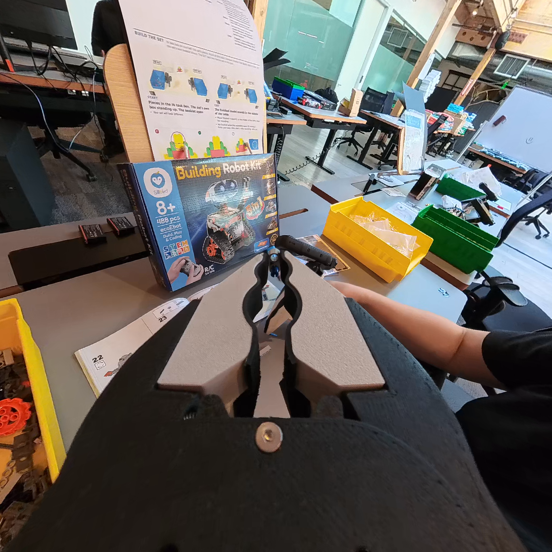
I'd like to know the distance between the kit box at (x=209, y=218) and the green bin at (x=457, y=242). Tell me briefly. Approximately 34.2 inches.
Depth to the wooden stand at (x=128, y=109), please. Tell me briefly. I'd say 14.7 inches.
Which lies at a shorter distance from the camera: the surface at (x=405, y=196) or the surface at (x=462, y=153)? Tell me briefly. Looks like the surface at (x=405, y=196).
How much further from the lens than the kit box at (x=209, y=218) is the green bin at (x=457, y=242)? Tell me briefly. Depth difference is 14.9 inches.
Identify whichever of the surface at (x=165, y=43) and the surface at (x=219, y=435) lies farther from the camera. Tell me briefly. I'd go with the surface at (x=165, y=43).
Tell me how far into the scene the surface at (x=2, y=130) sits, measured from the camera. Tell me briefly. 47.5 inches or so.
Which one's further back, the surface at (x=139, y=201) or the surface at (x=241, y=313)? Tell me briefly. Probably the surface at (x=139, y=201).
